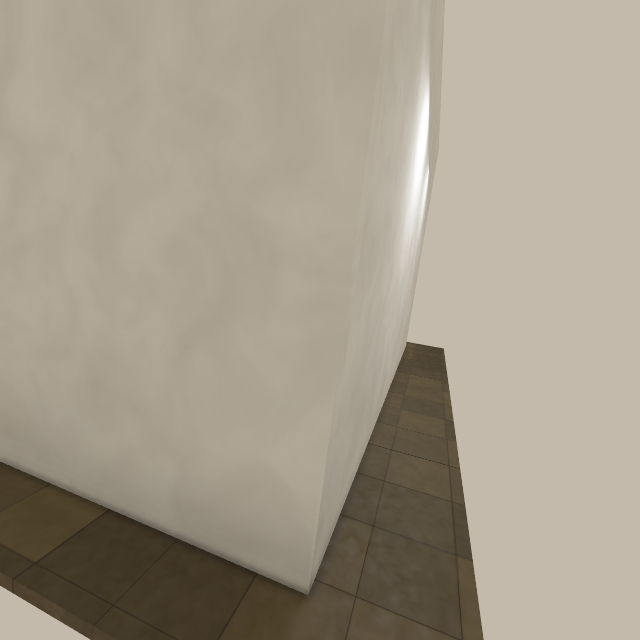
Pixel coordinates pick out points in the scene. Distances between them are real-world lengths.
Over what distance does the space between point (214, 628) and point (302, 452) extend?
52.5cm

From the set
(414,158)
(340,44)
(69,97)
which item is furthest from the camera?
(414,158)

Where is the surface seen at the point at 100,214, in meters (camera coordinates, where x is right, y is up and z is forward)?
(-0.737, 0.354, 1.135)

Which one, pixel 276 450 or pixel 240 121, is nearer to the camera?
pixel 240 121

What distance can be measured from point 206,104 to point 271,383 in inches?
32.39

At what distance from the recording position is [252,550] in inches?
43.68

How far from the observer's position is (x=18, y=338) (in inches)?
53.08

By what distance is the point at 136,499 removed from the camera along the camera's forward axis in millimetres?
1251

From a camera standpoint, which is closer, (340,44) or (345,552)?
(340,44)

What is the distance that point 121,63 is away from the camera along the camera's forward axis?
40.72 inches

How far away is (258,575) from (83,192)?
1404 mm

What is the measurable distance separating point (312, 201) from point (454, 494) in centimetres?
153.4

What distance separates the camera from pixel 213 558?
114.8 cm

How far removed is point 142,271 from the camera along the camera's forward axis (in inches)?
43.66

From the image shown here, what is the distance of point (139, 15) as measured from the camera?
99.4cm

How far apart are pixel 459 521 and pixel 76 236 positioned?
6.180 ft

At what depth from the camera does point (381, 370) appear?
2078 millimetres

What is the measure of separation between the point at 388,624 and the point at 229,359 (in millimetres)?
919

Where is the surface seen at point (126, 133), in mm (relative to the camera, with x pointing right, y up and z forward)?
(-607, 585, 1061)

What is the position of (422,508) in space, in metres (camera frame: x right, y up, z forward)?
(0.460, -0.845, 1.516)

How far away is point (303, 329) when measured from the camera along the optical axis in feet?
3.129

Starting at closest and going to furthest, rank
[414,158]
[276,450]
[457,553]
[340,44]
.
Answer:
[340,44] < [276,450] < [457,553] < [414,158]

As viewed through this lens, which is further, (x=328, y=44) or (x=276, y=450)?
(x=276, y=450)
